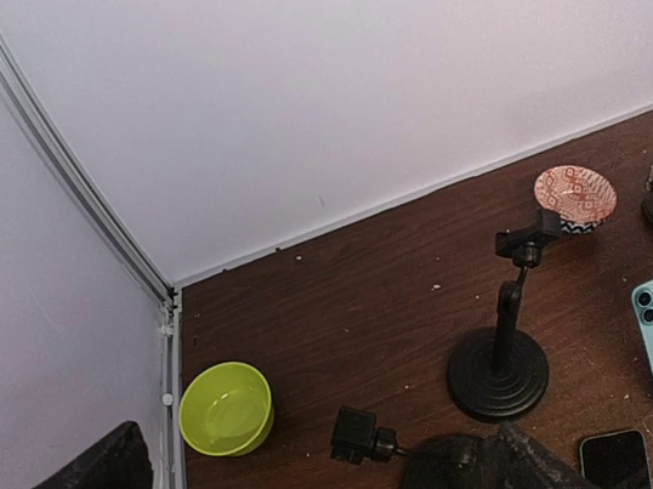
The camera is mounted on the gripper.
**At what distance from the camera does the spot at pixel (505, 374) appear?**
Approximately 15.0 inches

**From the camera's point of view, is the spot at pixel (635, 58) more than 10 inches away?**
Yes

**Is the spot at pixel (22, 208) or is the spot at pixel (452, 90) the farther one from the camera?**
The spot at pixel (452, 90)

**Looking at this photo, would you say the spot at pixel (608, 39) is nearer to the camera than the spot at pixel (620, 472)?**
No

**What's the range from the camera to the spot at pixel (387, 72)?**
Approximately 21.1 inches

